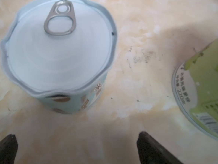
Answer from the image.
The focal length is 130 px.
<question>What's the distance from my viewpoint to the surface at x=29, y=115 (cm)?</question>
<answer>roughly 10.9cm</answer>
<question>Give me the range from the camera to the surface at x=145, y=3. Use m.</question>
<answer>roughly 0.180m</answer>
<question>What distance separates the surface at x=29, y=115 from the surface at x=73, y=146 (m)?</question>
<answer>roughly 0.048m</answer>
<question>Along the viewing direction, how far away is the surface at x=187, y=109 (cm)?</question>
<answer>roughly 13.1cm</answer>
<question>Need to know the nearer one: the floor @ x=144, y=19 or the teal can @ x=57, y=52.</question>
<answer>the teal can</answer>
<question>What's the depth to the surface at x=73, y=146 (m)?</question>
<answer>roughly 0.109m</answer>
